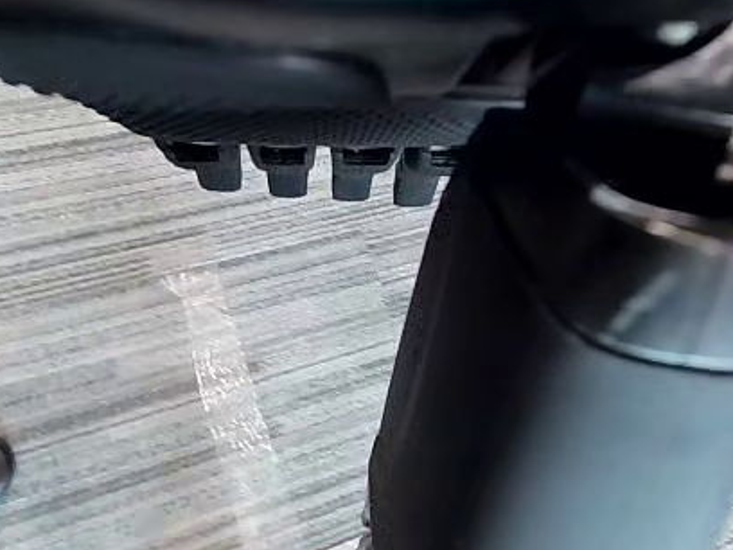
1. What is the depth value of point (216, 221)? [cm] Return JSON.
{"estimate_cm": 55.3}
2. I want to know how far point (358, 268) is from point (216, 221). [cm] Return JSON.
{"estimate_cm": 16.3}
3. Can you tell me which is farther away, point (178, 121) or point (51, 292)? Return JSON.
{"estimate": "point (51, 292)"}
